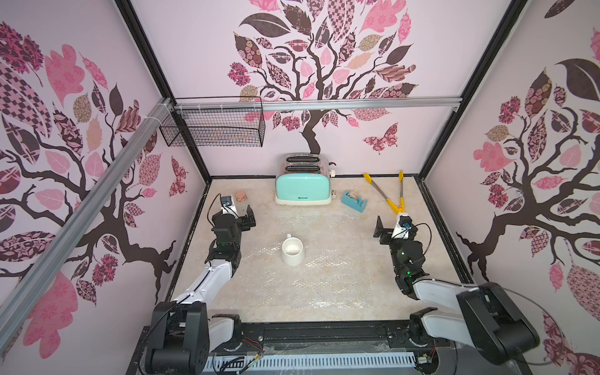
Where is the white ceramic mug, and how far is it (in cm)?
(292, 253), 84.9 cm
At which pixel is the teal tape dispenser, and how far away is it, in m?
(351, 199), 1.072 m
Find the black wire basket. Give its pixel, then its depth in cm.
(207, 118), 93.8 cm
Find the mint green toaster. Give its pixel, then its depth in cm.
(304, 178), 98.3 cm
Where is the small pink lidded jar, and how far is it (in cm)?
(241, 197), 100.2 cm
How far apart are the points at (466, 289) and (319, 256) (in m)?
0.529
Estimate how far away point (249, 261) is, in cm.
92.9
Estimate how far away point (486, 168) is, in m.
0.847
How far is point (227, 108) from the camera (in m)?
0.919
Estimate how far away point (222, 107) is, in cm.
91.6
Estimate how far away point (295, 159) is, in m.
1.069
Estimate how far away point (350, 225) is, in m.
1.043
